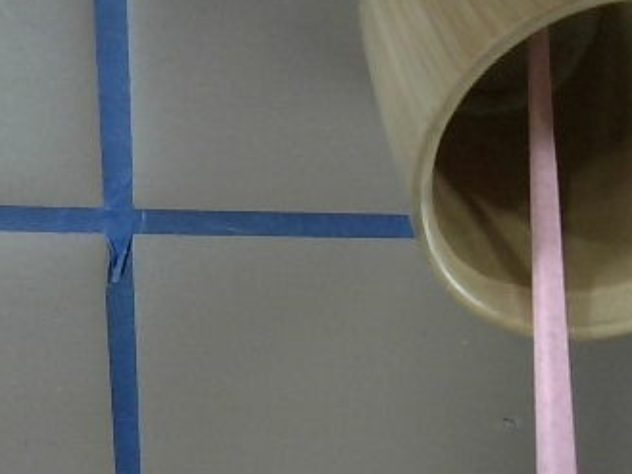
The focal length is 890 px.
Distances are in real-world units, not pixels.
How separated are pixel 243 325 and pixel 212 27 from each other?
0.116 metres

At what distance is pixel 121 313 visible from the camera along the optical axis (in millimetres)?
338

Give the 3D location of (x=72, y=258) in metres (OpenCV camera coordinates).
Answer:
(-0.086, 0.007, 0.325)

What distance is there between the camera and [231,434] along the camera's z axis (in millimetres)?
370

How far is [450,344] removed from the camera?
0.353 m

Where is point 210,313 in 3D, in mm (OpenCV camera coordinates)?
(-39, 29, 340)

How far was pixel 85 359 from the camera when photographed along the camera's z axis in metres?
0.347

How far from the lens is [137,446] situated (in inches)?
14.56

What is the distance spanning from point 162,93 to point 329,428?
6.22 inches

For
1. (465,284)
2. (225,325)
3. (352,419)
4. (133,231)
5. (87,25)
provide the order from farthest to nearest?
(352,419) → (225,325) → (133,231) → (87,25) → (465,284)

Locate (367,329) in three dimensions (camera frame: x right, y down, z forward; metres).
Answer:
(0.020, 0.036, 0.347)

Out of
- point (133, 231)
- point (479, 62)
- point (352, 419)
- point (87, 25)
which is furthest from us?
point (352, 419)

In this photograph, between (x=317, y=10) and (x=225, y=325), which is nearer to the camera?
(x=317, y=10)

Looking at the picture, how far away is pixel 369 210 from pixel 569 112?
0.086m

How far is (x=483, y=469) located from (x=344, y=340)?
9.6 centimetres

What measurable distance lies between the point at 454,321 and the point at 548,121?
145mm

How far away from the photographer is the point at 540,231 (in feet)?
0.657

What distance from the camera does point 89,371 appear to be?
1.148 ft

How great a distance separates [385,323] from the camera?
1.137 feet

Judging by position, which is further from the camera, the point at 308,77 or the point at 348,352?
the point at 348,352

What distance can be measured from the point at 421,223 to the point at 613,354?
0.211m

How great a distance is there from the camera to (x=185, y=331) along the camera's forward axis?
0.343 metres

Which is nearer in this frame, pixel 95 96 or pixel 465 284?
pixel 465 284
